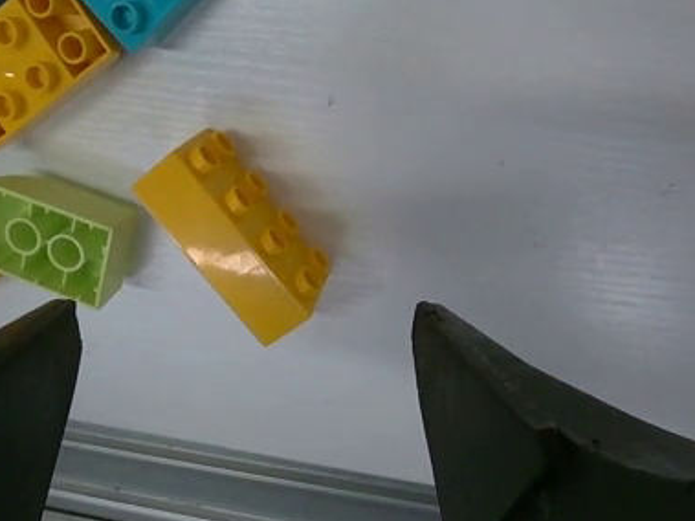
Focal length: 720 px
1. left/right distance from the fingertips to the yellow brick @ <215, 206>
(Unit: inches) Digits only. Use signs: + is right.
-0.4
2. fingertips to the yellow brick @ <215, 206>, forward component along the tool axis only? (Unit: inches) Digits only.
2.2
